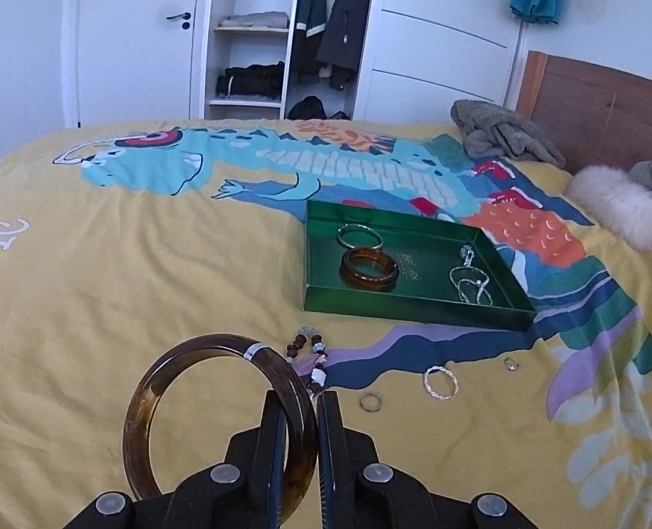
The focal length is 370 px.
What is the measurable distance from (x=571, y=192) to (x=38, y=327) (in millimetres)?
975

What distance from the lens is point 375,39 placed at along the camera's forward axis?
144.0 centimetres

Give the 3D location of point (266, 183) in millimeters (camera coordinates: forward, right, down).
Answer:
(683, -110, -154)

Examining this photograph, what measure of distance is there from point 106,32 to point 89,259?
7.299ft

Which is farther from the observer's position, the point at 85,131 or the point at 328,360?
the point at 85,131

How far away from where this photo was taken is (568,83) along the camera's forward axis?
1.061 m

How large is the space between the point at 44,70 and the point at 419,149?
89.30 inches

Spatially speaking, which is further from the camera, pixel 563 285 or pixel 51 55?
pixel 51 55

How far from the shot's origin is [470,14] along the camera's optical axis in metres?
1.355

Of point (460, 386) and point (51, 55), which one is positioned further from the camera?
point (51, 55)

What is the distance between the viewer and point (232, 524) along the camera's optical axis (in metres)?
0.059

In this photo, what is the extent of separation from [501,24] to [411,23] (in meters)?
0.461

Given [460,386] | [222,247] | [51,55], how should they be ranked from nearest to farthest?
[460,386], [222,247], [51,55]

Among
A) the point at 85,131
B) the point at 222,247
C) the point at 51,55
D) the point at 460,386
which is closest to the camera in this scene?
the point at 460,386

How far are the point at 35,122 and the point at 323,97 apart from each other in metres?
1.774

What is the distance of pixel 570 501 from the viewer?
0.233m

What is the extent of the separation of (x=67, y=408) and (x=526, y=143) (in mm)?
1111

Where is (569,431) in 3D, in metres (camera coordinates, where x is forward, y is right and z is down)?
(0.300, 0.260, 0.166)

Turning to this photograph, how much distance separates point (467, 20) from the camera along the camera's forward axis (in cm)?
137.0

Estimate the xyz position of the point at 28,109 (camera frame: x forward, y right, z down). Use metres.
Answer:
(1.556, -1.745, -1.009)

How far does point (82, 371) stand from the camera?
0.908 feet

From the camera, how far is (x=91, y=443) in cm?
22.3

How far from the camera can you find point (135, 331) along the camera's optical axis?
13.12 inches
